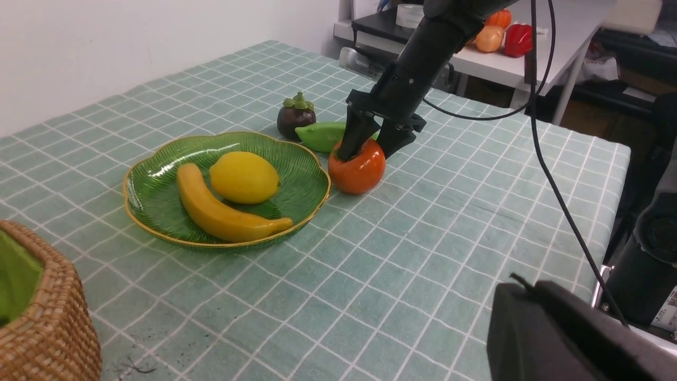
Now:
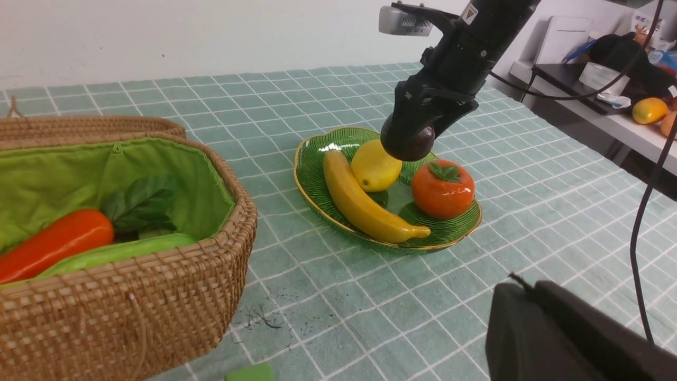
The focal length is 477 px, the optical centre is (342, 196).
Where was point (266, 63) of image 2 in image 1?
[70, 101]
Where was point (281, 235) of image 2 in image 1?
[132, 275]
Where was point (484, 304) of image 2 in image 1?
[356, 263]
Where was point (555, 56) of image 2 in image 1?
[369, 7]
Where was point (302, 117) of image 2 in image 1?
[126, 145]
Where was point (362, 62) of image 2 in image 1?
[178, 69]
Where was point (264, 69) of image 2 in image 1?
[69, 108]
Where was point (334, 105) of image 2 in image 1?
[160, 121]
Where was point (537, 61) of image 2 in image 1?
[355, 17]
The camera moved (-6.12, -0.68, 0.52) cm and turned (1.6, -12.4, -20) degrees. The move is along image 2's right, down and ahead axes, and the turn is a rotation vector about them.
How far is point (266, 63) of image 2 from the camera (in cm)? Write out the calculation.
Same point in image 1: (70, 101)
Lens distortion: small
Corrected for the turn = (70, 101) rotated by (-1.6, 12.4, 20) degrees = (234, 59)
Disparity in x = 234 - 266 = -32 px
Pixels from centre = 234 - 342 = -108 px
Depth = (focal length · move right - pixels from centre · move ahead) / disparity = (477 · (-6.12) - (-108) · 0.52) / (-32) = (-2919.24 - (-56.16)) / (-32) = -2863.08 / (-32) = 89.5 cm
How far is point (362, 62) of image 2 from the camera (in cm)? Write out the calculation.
Same point in image 1: (178, 69)
Lens distortion: small
Corrected for the turn = (178, 69) rotated by (-1.6, 12.4, 20) degrees = (334, 59)
Disparity in x = 334 - 362 = -28 px
Pixels from centre = 334 - 342 = -8 px
Depth = (focal length · move right - pixels from centre · move ahead) / disparity = (477 · (-6.12) - (-8) · 0.52) / (-28) = (-2919.24 - (-4.16)) / (-28) = -2915.08 / (-28) = 104.1 cm
